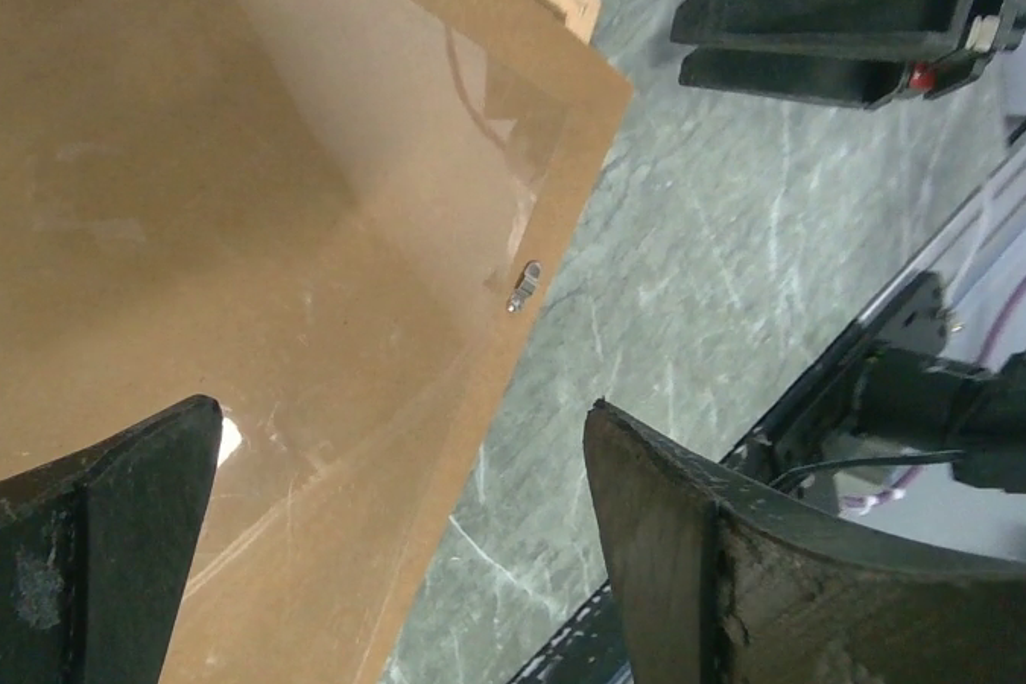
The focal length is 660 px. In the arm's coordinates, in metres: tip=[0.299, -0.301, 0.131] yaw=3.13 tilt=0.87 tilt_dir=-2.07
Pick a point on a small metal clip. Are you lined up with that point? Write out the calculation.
Small metal clip: at (528, 283)
Spot straight below the gripper: (261, 337)
Offset right in the picture ≈ 0.125 m
Offset up in the picture ≈ 0.017 m
Picture right, in the arm's axes = (cos(yaw), sin(yaw)) = (cos(3.13), sin(3.13)) = (-1.000, 0.012)
Picture up, in the arm's axes = (-sin(yaw), cos(yaw)) = (-0.012, -1.000)
Move = offset right × picture right + offset up × picture up = 0.125 × (-1.000, 0.012) + 0.017 × (-0.012, -1.000) = (-0.125, -0.016) m
Goal = tip + move = (0.299, -0.301) + (-0.125, -0.016) = (0.174, -0.317) m
Distance to move = √((-0.125)² + (-0.016)²) = 0.126 m
Lined up (within 0.02 m)? 0.126 ≥ 0.02, so no
